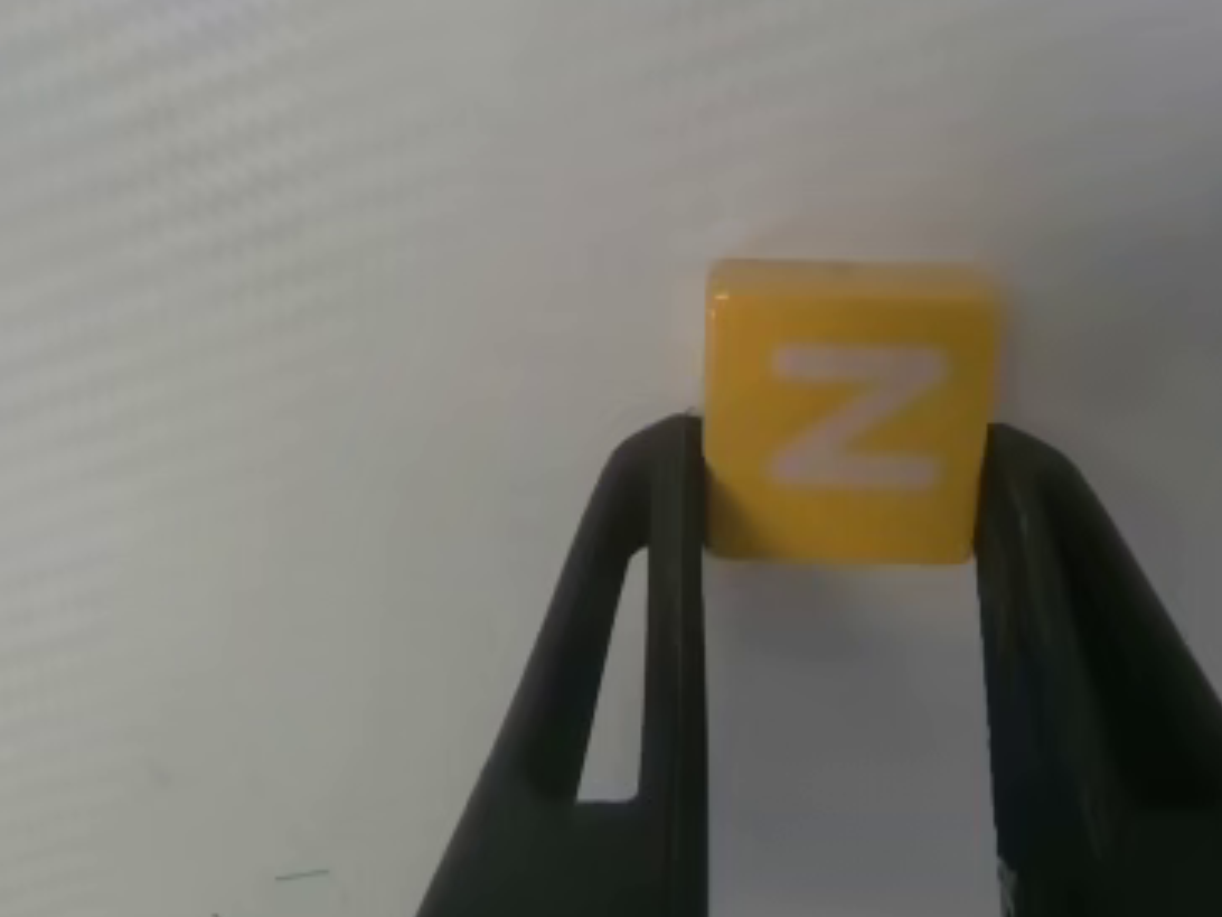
Does the block measure less than 1 cm from side to side? (Y/N)
Answer: N
What is the distance between the camera and the block in cm?
Answer: 11.3 cm
